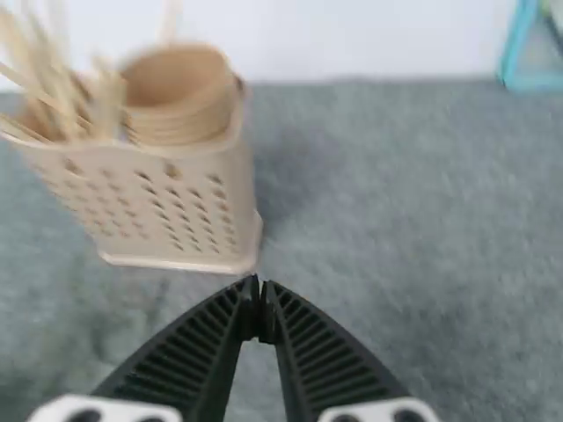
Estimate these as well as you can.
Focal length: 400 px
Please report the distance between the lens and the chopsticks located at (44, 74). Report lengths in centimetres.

23 centimetres

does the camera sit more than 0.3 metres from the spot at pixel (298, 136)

yes

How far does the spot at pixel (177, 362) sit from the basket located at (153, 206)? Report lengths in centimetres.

19 centimetres

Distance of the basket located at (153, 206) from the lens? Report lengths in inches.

11 inches

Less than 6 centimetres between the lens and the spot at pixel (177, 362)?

no

